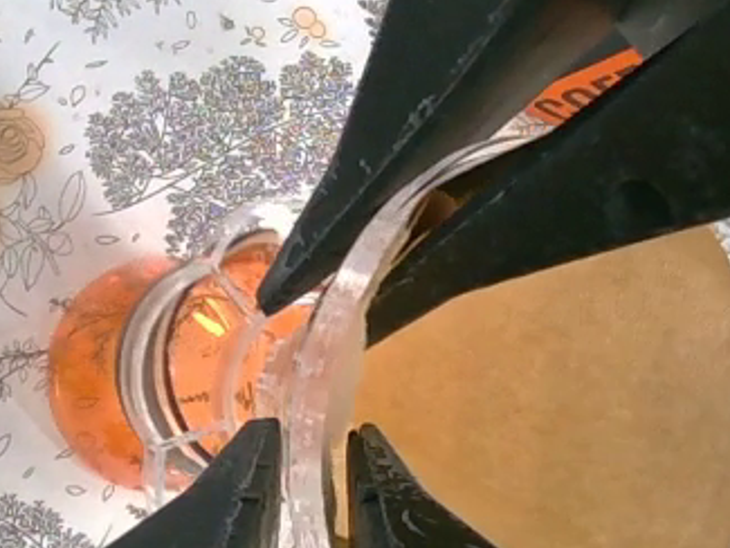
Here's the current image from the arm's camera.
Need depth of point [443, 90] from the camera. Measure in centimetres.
11 cm

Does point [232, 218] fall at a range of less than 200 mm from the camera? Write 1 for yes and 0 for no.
0

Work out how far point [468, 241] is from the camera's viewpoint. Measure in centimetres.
12 cm

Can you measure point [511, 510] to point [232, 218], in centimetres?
22 cm

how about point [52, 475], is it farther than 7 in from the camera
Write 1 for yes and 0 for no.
1

